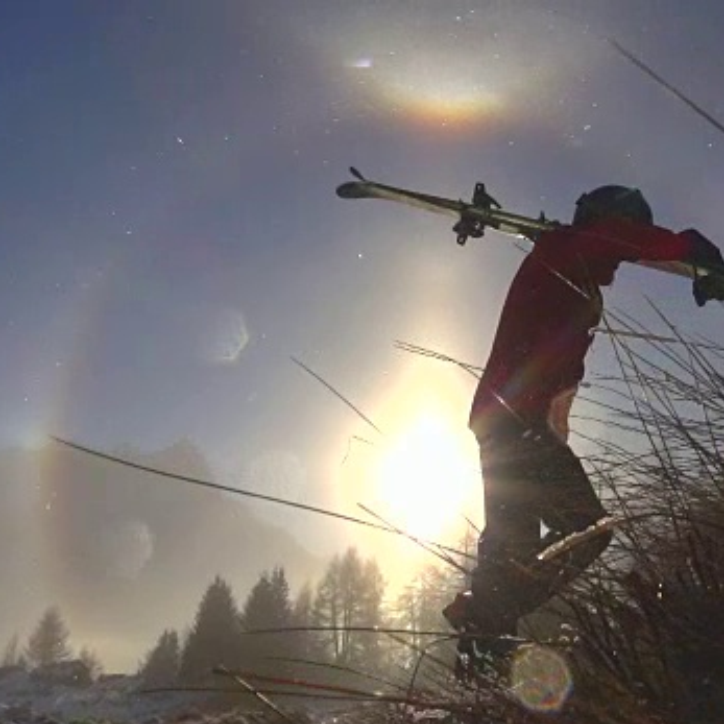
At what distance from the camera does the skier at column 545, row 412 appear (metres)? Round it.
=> 3.1 metres
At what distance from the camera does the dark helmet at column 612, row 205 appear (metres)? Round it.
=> 3.4 metres
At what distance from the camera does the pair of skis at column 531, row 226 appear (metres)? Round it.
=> 3.7 metres
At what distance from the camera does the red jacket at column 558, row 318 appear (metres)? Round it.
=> 3.3 metres
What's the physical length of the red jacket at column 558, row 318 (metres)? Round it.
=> 0.9 metres
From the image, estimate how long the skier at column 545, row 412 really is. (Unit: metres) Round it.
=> 1.7 metres
